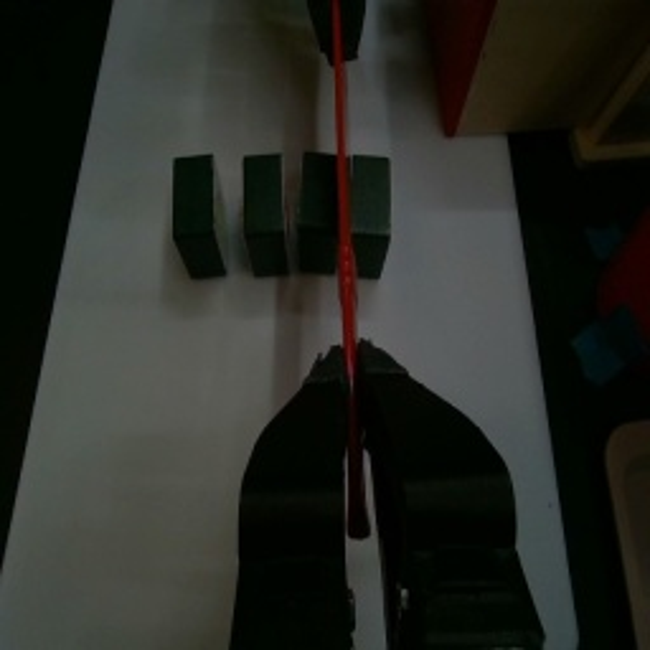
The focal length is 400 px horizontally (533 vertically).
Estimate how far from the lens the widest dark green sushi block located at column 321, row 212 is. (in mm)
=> 171 millimeters
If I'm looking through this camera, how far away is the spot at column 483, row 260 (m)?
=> 0.204 meters
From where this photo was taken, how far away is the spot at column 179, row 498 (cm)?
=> 17.1 centimeters
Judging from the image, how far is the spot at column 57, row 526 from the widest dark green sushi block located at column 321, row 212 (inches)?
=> 5.9 inches
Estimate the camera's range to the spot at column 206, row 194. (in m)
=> 0.170 meters
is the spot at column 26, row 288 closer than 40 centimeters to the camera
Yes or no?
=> yes
